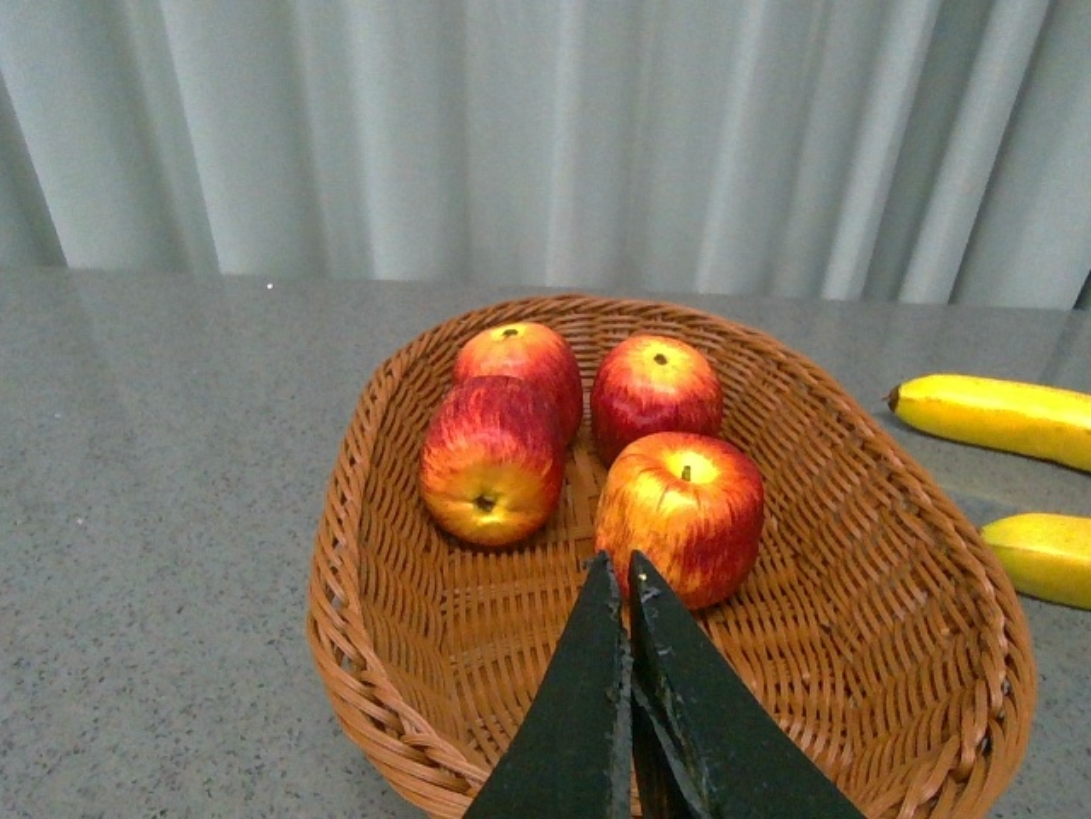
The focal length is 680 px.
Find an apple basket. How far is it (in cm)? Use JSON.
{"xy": [873, 627], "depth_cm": 25.9}
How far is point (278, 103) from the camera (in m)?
0.584
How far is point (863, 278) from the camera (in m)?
0.643
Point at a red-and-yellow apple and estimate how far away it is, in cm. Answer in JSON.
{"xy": [684, 493], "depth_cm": 25.3}
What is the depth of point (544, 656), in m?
0.262
